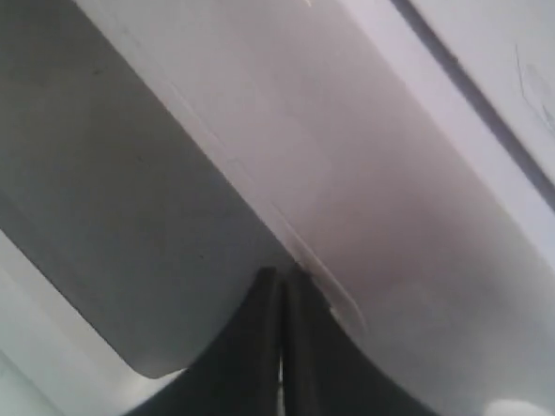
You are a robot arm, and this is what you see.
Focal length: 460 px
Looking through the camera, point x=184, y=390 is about 7 cm away.
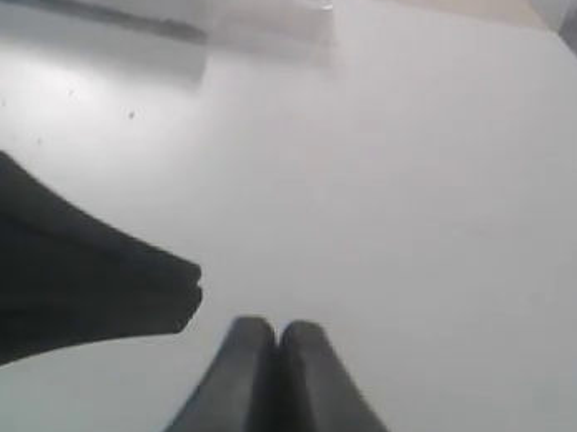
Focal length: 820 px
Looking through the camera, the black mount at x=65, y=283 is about 22 cm away.
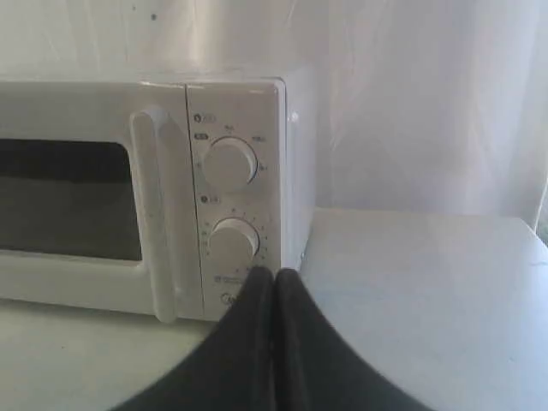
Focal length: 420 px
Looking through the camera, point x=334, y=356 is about 8 cm away.
